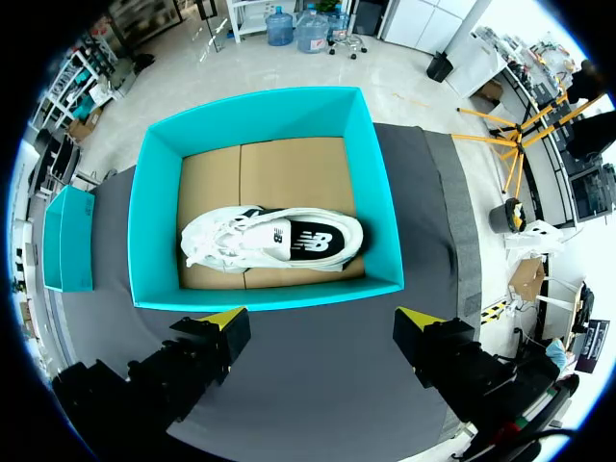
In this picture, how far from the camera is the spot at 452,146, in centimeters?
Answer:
The spot at 452,146 has a depth from the camera of 41.9 cm.
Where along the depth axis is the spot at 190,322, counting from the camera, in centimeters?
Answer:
The camera sees the spot at 190,322 at a depth of 6.8 cm.
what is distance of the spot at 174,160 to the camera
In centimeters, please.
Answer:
In this image, the depth of the spot at 174,160 is roughly 31.3 cm.
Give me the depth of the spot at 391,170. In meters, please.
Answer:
The spot at 391,170 is at a depth of 0.385 m.
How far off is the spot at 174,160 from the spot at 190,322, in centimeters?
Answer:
The 3D distance between the spot at 190,322 and the spot at 174,160 comes to 40.1 cm.
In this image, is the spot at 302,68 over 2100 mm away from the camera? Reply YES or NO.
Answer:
NO
